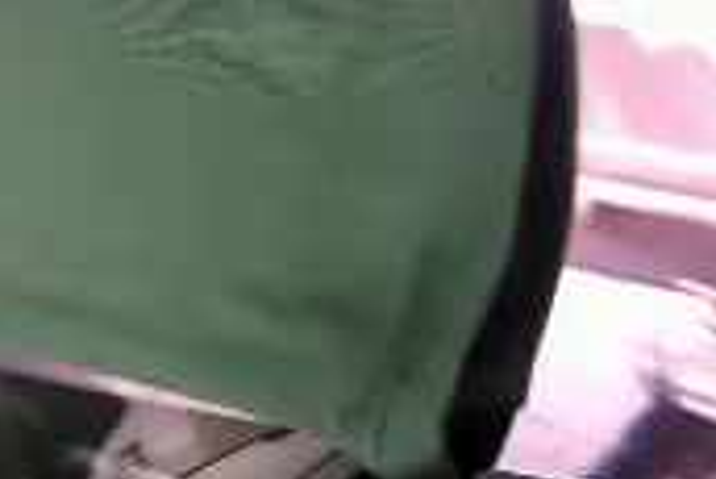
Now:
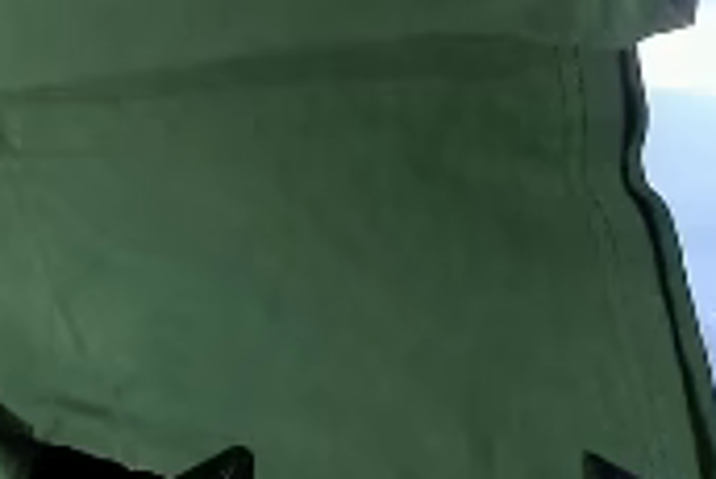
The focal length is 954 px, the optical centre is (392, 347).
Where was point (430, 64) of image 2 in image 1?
out of view
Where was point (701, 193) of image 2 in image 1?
out of view
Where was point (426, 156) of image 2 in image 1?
out of view
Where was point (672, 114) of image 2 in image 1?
out of view
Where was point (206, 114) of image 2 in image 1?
out of view
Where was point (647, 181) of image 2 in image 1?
out of view
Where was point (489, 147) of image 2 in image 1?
out of view
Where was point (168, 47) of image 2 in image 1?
out of view
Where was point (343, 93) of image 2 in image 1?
out of view
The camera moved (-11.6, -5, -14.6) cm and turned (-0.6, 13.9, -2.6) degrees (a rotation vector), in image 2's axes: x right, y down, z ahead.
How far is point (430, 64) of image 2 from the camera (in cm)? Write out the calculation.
In image 1: out of view, so can't triangulate
Depth by eye ≈ 30.8 cm
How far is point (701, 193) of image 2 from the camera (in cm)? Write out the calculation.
In image 1: out of view, so can't triangulate
Depth by eye ≈ 27.5 cm
